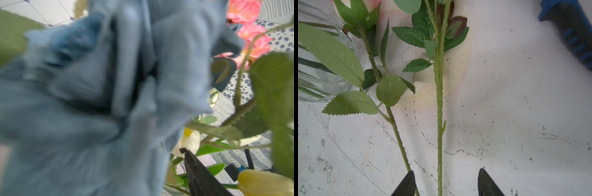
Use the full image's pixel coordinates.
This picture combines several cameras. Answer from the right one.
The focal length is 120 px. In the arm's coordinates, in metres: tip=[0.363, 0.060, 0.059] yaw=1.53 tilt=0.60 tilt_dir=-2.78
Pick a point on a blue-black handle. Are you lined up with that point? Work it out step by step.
Blue-black handle: pixel (584, 41)
Spot straight below the gripper: (455, 159)
Gap right in the image ≈ 0.107 m
Gap up in the image ≈ 0.099 m
Image right, in the arm's axes = (cos(yaw), sin(yaw)) = (cos(1.53), sin(1.53)) = (0.041, 0.999)
Image up, in the arm's axes = (-sin(yaw), cos(yaw)) = (-0.999, 0.041)
Move = gap right × image right + gap up × image up = 0.107 × (0.041, 0.999) + 0.099 × (-0.999, 0.041) = (-0.095, 0.111) m
New position = tip + move = (0.363, 0.060) + (-0.095, 0.111) = (0.268, 0.171) m
Length of the move = √((-0.095)² + 0.111²) = 0.146 m
Lined up (within 0.02 m)? 0.146 ≥ 0.02, so no
